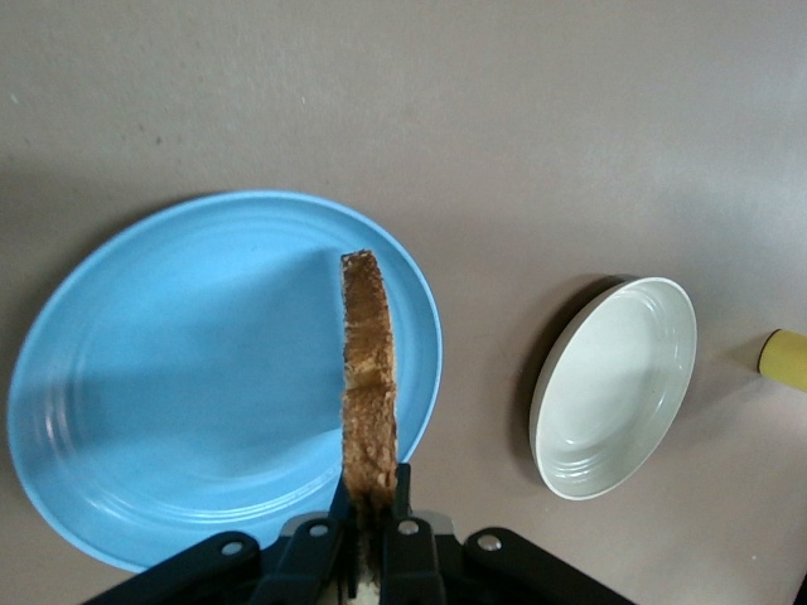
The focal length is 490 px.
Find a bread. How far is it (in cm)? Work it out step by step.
Location: (367, 378)
Edges: (344, 381), (395, 381)
Span in the image = 395 − 344 = 51 px
Physical span ≈ 1.5 cm
Distance from the camera = focal length × physical span / span in the image = 490 × 1.5 / 51 = 14.4 cm
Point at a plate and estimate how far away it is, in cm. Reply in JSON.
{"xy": [164, 378], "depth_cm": 22.7}
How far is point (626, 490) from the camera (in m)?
0.52
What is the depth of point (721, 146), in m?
0.42
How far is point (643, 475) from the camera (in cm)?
52.9
